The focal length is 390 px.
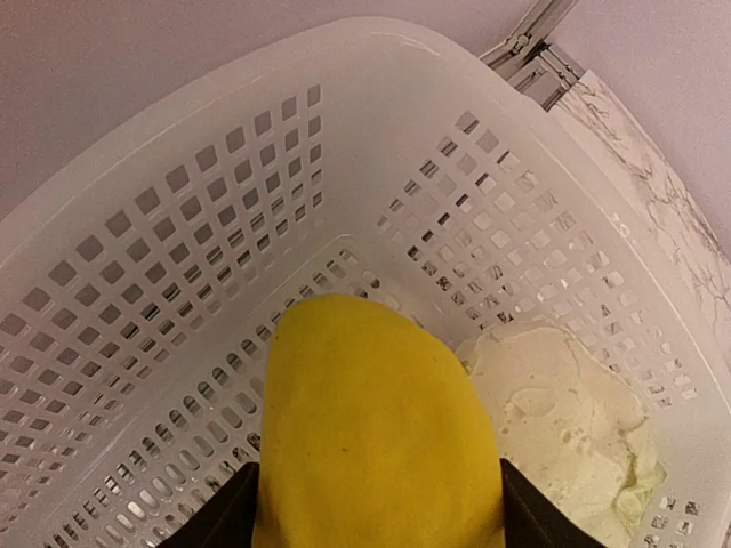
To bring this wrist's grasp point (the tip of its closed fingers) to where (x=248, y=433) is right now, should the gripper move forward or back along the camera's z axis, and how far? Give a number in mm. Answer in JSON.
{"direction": "forward", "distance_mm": 68}

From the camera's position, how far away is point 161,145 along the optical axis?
0.085 m

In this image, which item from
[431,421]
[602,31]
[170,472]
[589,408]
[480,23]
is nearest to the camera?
[431,421]

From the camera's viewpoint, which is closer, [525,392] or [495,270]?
[525,392]

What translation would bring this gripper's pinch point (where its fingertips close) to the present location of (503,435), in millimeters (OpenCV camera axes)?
(44, 0, 29)

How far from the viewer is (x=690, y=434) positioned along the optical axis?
13.2 cm

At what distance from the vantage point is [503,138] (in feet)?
0.419

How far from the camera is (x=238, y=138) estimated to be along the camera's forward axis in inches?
4.15

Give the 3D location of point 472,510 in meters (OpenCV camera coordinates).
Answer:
(0.022, 0.050, 0.072)

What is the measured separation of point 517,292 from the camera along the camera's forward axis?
0.539 ft

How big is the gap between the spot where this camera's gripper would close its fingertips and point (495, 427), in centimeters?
5.2

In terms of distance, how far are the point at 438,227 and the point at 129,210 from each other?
4.94 inches

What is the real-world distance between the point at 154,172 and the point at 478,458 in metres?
0.108

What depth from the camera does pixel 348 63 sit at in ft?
0.375

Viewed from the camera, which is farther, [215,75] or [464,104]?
[464,104]

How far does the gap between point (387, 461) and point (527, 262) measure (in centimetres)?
11.0

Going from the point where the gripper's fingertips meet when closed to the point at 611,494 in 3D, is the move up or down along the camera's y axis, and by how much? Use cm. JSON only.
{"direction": "down", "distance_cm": 2.6}

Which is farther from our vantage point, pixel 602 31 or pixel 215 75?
pixel 602 31

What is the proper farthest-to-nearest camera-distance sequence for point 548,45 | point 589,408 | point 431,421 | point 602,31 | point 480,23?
point 548,45
point 602,31
point 480,23
point 589,408
point 431,421

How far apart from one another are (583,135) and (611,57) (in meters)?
0.150

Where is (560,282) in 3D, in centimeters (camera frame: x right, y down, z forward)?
(7.8, 0.0, 14.7)

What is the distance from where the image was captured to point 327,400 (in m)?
0.083

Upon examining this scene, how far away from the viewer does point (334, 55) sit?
0.357ft

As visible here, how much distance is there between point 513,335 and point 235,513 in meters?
0.115

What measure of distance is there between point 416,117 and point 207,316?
0.118 metres

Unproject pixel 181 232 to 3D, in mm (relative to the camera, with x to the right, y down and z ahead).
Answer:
(-61, -16, 111)

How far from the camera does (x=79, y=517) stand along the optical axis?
121mm
